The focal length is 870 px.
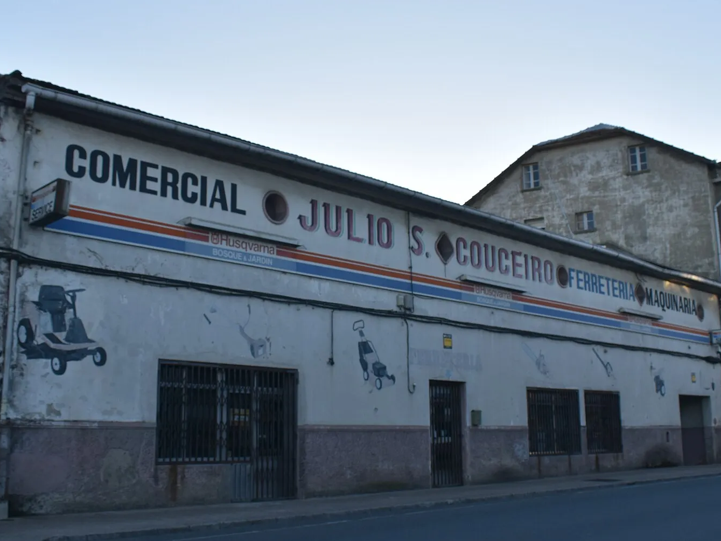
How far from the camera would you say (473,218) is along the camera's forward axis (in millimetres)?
20603

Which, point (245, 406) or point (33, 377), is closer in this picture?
point (33, 377)

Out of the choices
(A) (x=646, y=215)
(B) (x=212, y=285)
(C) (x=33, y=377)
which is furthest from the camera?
(A) (x=646, y=215)

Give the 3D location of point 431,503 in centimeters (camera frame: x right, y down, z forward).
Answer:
(119, 392, 1457)

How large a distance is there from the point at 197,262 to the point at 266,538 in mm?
5725

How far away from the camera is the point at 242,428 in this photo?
14.9m

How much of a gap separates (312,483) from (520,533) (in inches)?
244

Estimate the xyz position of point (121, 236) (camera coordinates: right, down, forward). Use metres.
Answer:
(-3.77, -0.53, 13.68)

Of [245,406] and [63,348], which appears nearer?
[63,348]

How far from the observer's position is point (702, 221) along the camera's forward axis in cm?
3217

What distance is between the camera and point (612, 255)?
2542 centimetres

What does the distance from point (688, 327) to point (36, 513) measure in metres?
23.6

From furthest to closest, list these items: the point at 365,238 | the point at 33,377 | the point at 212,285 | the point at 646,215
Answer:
the point at 646,215 → the point at 365,238 → the point at 212,285 → the point at 33,377

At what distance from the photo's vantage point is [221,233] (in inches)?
594

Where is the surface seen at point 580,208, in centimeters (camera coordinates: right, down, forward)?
(881, -246, 3467)

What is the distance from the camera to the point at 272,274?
51.9 ft

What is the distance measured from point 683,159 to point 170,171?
77.9 feet

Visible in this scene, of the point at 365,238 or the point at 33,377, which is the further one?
the point at 365,238

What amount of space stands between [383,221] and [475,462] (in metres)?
5.95

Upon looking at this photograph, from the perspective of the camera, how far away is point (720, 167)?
32183 mm

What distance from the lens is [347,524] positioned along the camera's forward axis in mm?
11755

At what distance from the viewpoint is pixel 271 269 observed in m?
15.8

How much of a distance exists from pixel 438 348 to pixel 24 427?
956cm
